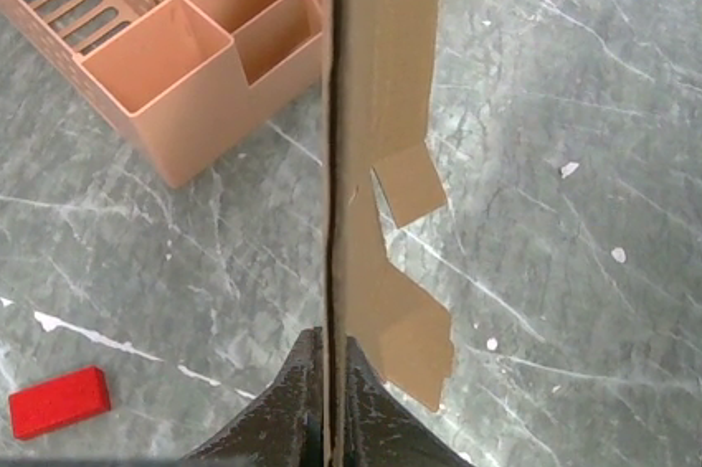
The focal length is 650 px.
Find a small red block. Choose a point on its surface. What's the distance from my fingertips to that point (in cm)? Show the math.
Where the fingertips would meet: at (344, 351), depth ≈ 14.9 cm
Small red block: at (70, 398), depth ≈ 40.2 cm
Forward = object depth − fingertip depth = 40.2 − 14.9 = 25.3 cm
Right of the fingertips ≈ -16.9 cm
Down from the fingertips ≈ 6.2 cm
Total distance = √(forward² + right² + down²) = √(25.3² + (-16.9)² + 6.2²) = 31.1 cm
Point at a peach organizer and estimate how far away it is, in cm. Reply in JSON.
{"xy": [162, 71], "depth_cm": 46.8}
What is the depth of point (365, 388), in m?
0.110
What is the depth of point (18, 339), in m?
0.435
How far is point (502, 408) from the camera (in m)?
0.393
